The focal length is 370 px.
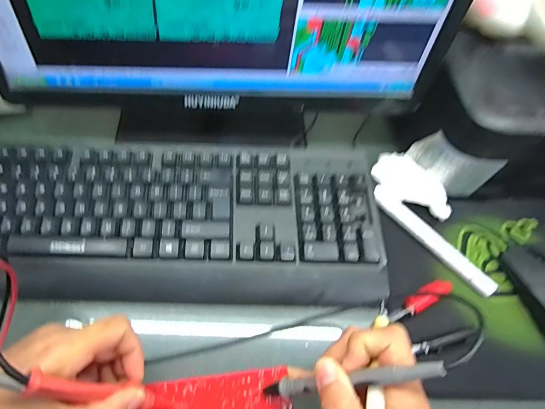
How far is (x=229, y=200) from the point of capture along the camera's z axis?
360mm

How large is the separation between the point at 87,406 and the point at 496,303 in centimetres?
36.0

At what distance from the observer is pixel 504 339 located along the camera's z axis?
365 millimetres

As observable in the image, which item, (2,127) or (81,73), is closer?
(81,73)

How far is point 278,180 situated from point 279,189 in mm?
11

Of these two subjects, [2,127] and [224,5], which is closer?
[224,5]

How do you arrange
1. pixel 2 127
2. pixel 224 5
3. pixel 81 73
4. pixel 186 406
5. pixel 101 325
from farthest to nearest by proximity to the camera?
pixel 2 127, pixel 81 73, pixel 224 5, pixel 186 406, pixel 101 325

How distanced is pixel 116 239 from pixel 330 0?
0.282 meters

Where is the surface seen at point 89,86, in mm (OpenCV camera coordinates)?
(-186, -119, 344)

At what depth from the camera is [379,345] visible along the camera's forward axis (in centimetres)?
23.2

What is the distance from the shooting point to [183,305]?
0.338 metres

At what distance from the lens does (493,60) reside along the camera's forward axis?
0.378 meters

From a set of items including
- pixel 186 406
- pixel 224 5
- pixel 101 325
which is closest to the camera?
pixel 101 325

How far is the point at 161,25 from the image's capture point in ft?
1.015

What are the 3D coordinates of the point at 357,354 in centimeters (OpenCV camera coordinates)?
(5.0, 9.2, 23.6)

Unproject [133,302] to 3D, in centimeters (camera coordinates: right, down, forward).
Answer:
(-13.3, 9.3, 33.4)

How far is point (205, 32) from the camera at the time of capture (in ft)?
1.050

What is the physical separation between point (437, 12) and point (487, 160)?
0.144 meters

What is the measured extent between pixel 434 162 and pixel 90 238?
0.353m

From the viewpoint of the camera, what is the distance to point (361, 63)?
363mm

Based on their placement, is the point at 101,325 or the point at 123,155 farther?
the point at 123,155

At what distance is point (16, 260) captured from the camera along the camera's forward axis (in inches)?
12.03
